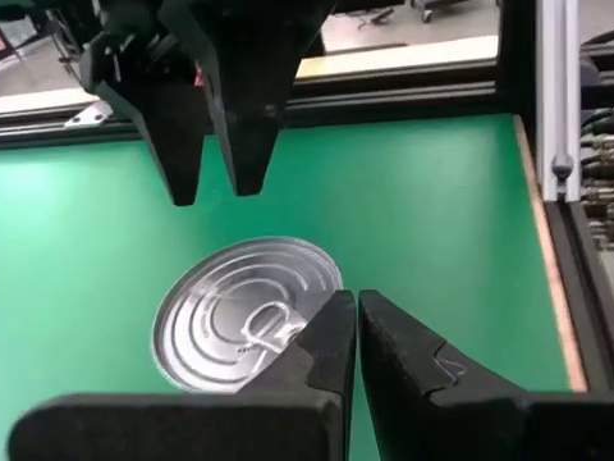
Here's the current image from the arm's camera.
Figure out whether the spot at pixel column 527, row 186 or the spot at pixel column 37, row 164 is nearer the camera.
spot at pixel column 527, row 186
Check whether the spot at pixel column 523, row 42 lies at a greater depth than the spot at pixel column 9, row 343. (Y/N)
Y.
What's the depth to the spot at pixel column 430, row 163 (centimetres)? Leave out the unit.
28.4
